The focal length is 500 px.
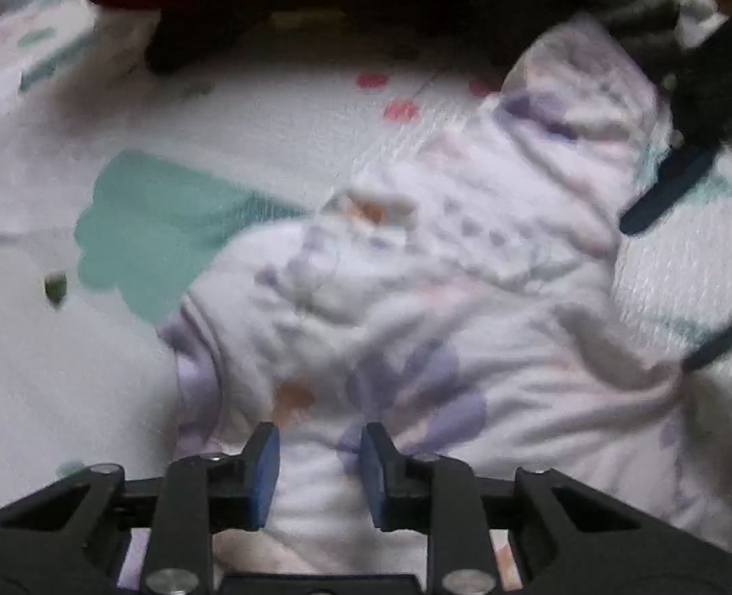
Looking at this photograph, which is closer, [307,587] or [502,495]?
[307,587]

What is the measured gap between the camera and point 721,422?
15.7 cm

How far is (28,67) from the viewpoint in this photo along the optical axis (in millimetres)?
446

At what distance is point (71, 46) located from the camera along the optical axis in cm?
46.1

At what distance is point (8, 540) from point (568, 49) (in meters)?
0.35

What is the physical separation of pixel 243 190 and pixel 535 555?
9.42 inches

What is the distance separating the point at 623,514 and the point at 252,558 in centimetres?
12.2

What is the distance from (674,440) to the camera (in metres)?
0.15

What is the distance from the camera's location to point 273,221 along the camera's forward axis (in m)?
0.25

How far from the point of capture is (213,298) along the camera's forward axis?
0.560 feet

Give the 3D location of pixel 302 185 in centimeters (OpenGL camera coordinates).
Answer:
(-3.4, 6.1, -26.7)

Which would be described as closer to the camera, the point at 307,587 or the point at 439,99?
the point at 307,587

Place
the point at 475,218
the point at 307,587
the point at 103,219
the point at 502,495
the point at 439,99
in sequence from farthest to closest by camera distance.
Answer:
the point at 439,99 > the point at 103,219 > the point at 475,218 > the point at 502,495 > the point at 307,587

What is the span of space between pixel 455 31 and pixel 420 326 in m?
0.30

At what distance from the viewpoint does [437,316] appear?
0.564ft

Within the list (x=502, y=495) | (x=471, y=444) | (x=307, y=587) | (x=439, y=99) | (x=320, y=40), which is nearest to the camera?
(x=307, y=587)

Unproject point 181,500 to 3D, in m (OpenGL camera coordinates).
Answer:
(-0.032, -0.035, -0.078)

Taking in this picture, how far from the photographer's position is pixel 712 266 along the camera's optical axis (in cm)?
22.5

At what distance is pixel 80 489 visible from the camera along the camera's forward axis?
79 millimetres

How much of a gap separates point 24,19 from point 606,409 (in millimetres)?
957

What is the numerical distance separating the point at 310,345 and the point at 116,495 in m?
0.10

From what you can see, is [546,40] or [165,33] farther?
[165,33]

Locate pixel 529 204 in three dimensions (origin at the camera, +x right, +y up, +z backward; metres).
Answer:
(0.075, 0.042, -0.219)
